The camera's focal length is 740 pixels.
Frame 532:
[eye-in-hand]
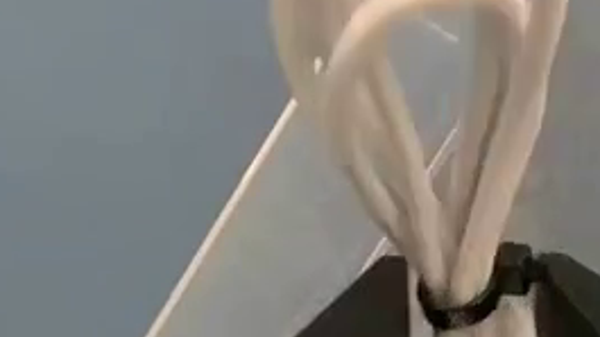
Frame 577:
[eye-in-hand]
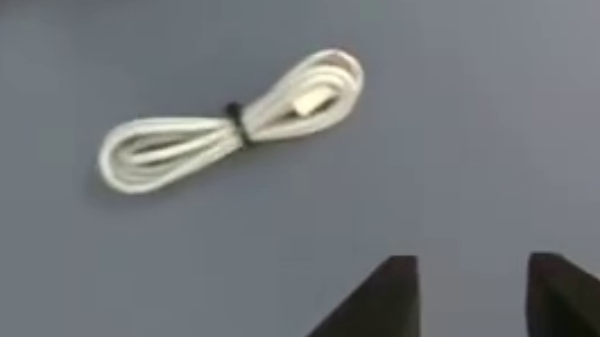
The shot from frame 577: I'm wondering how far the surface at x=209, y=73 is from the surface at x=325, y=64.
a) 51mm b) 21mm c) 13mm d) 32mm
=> a
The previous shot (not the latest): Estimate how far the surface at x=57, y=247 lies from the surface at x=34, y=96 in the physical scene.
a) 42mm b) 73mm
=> a
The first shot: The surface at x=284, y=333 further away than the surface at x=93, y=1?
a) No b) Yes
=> a
